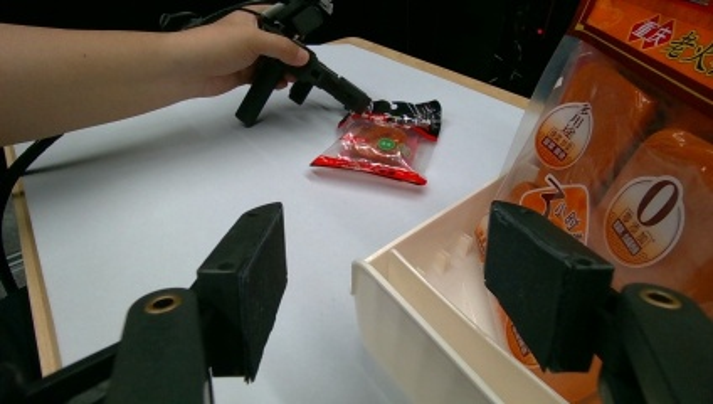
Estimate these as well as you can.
(1) Tell me the distance from the camera to the spot at column 512, row 292. No need to be exact. Answer in a sentence.
Solution: The z-distance from the camera to the spot at column 512, row 292 is 3 inches.
(2) Estimate how far the sachet at column 379, row 147 lies from the spot at column 488, row 73 in the physical scene. No need to be exact. Answer in a sentence.
Solution: The segment joining the spot at column 488, row 73 and the sachet at column 379, row 147 has a length of 58 inches.
(3) Give me the range from the camera to the sachet at column 379, row 147. No need to be exact. Answer in a sentence.
Solution: The camera is separated from the sachet at column 379, row 147 by 14 inches.
(4) Is the spot at column 448, row 172 farther from the camera than the spot at column 132, row 258, or is it the other way around? Answer in a sentence.
Solution: As for the spot at column 448, row 172 and the spot at column 132, row 258, the farther away is the spot at column 448, row 172.
(5) Guess how far the spot at column 59, row 219 is from the lens. No need to be exact. Answer in a sentence.
Solution: Along the camera's viewing axis, the spot at column 59, row 219 is 12 inches out.
